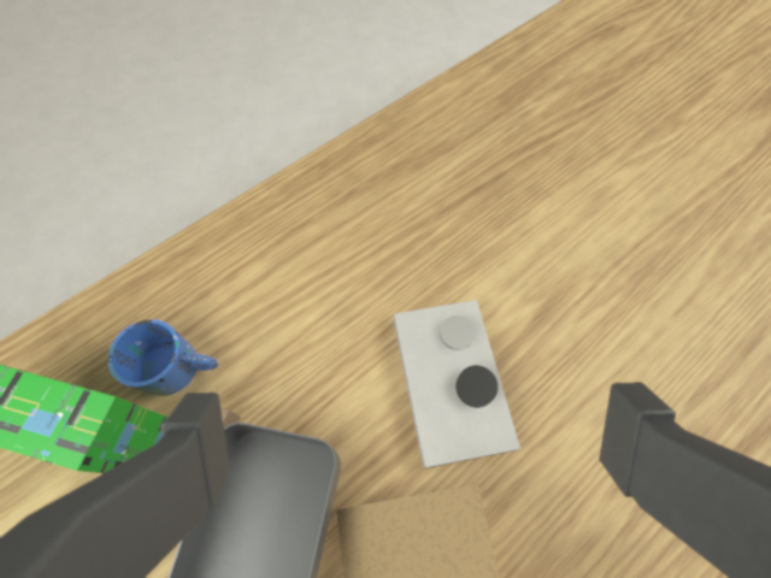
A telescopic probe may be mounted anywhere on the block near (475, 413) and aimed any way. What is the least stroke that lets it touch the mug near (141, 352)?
213 millimetres.

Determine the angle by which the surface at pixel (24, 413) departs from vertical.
90°.

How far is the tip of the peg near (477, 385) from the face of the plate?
13 millimetres.

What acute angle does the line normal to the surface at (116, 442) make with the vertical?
90°.

